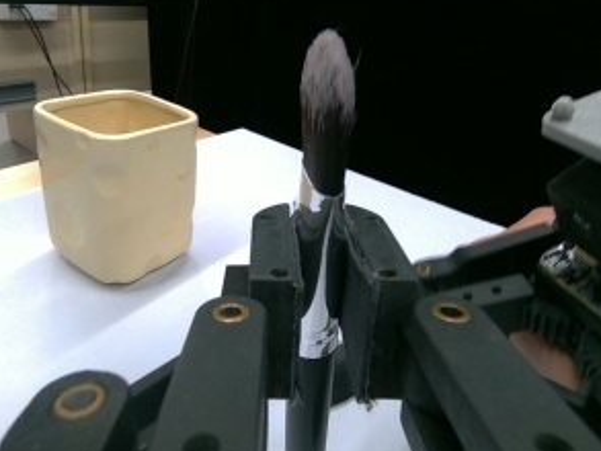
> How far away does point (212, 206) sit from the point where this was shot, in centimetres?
The estimated depth of point (212, 206) from the camera is 40.9 centimetres.
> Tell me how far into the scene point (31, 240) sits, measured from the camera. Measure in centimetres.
In camera coordinates, point (31, 240) has a depth of 32.0 centimetres.
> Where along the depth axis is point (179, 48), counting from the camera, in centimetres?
From the lens, point (179, 48) is about 130.0 centimetres away.
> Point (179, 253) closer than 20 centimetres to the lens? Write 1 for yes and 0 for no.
0
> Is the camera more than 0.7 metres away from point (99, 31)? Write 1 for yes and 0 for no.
1
